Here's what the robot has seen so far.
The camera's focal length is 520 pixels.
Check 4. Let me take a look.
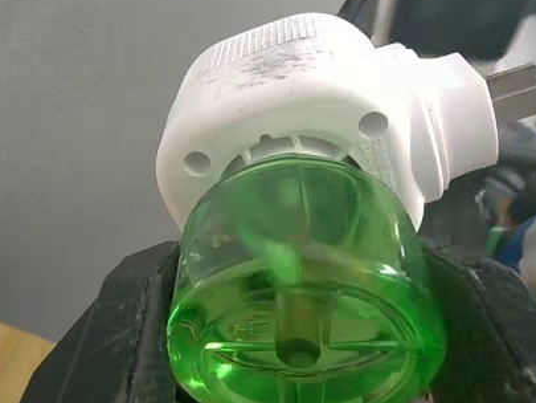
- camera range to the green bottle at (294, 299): 2.9 inches
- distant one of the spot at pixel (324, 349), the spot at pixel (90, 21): the spot at pixel (90, 21)
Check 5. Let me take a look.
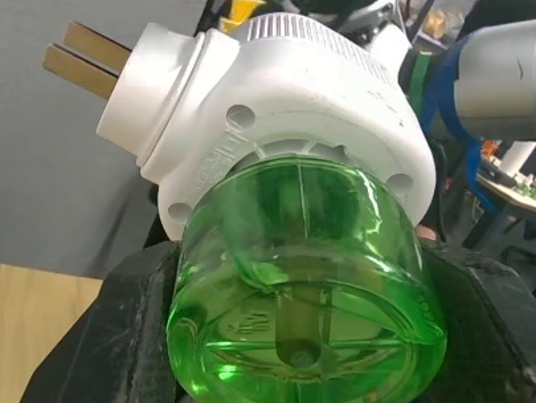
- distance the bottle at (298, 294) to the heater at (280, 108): 1.5 inches
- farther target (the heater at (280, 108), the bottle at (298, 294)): the heater
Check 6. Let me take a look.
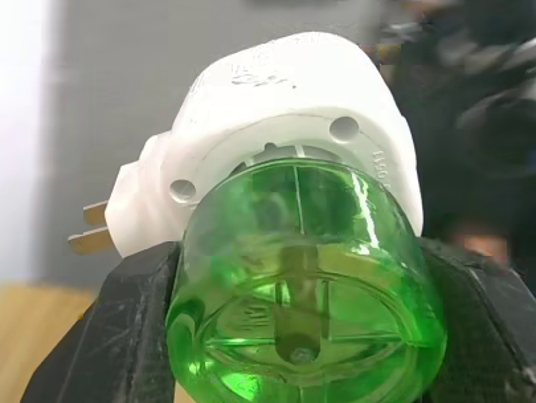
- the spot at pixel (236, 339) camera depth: 3.1 inches
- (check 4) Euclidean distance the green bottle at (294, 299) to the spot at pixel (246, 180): 0.9 inches
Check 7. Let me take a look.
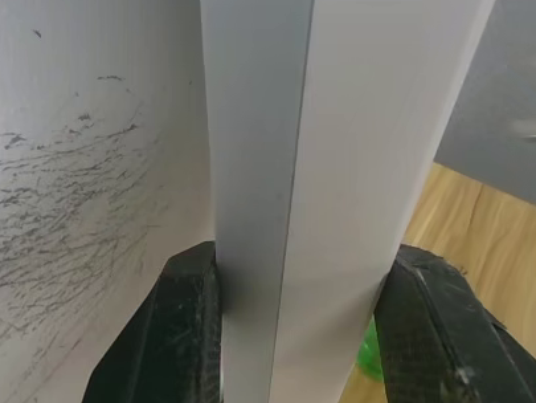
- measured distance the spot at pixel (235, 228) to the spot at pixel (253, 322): 0.9 inches
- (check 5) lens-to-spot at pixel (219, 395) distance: 3.4 inches
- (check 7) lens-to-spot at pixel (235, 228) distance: 3.0 inches
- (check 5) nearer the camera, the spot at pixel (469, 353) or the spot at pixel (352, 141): the spot at pixel (469, 353)
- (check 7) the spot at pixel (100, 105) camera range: 3.2 inches
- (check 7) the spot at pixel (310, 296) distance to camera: 3.3 inches
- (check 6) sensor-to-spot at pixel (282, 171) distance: 3.5 inches
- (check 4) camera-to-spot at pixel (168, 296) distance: 3.3 inches
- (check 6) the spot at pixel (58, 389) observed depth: 2.4 inches
